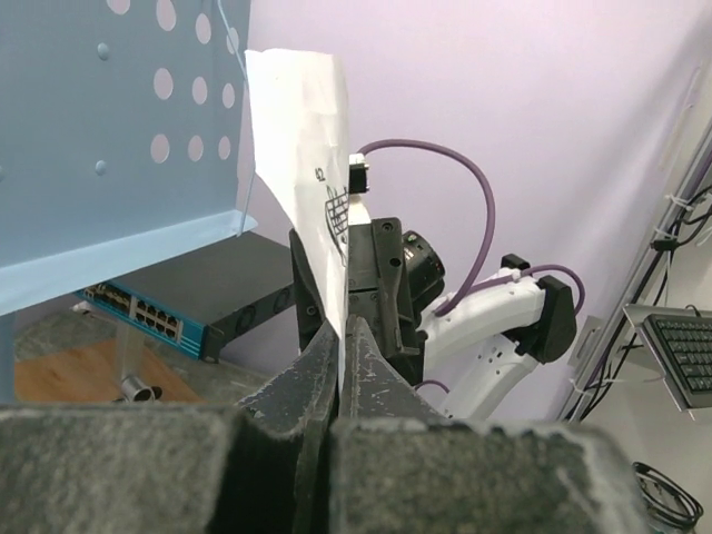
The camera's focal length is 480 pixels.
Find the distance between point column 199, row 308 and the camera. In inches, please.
approx. 20.4 inches
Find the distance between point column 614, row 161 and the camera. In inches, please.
approx. 31.3 inches
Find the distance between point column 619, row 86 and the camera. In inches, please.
approx. 30.1 inches
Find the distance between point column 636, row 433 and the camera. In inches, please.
approx. 42.2 inches
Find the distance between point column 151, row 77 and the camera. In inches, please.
approx. 12.2 inches
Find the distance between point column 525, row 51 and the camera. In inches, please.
approx. 30.6 inches
